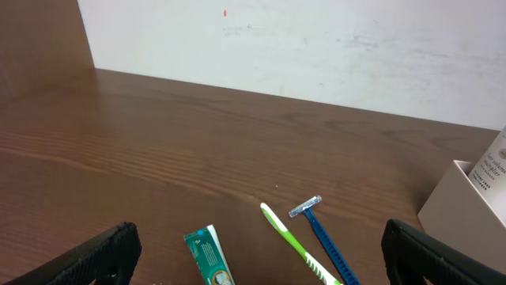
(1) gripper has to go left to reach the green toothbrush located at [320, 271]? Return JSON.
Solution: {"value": false}
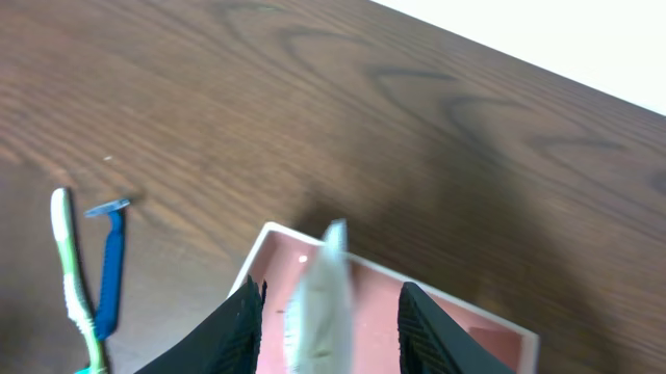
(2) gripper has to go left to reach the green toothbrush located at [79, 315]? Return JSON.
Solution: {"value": true}
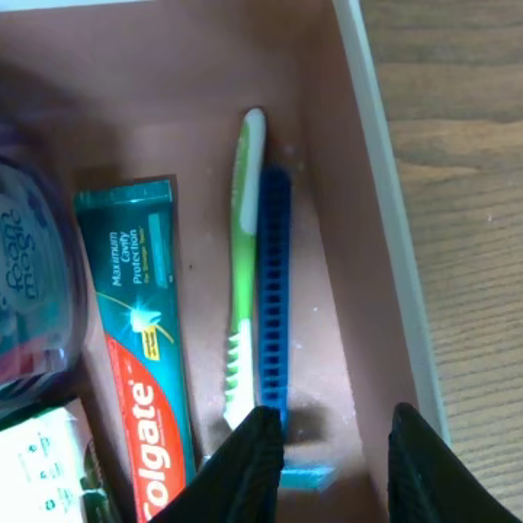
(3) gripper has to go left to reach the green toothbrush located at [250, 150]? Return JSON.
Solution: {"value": true}
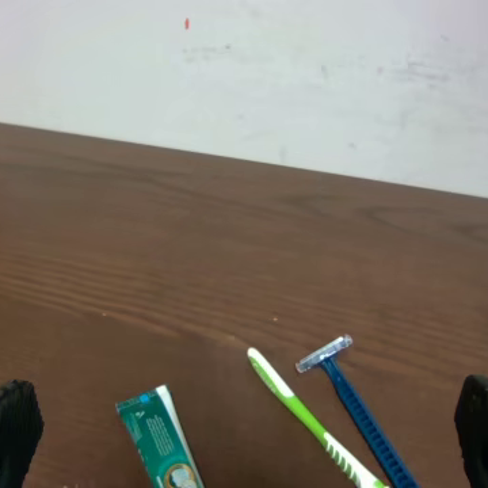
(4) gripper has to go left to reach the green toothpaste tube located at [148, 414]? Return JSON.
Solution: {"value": true}
